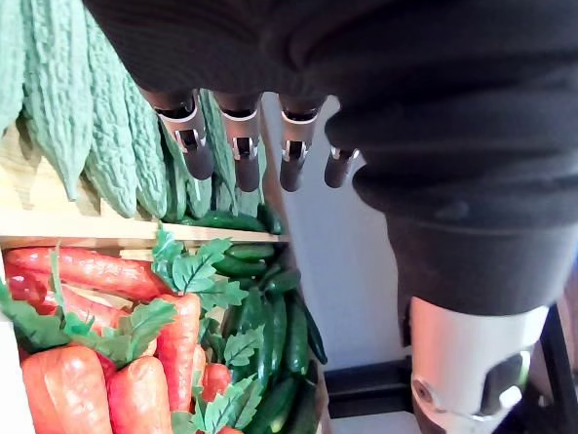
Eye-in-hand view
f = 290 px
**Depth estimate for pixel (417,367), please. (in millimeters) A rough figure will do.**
about 82 millimeters

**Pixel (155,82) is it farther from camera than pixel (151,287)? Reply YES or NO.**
NO

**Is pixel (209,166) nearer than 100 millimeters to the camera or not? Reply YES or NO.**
NO

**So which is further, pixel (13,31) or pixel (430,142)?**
pixel (13,31)

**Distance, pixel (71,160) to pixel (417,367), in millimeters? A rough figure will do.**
about 234 millimeters

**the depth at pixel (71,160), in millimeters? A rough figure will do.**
about 206 millimeters

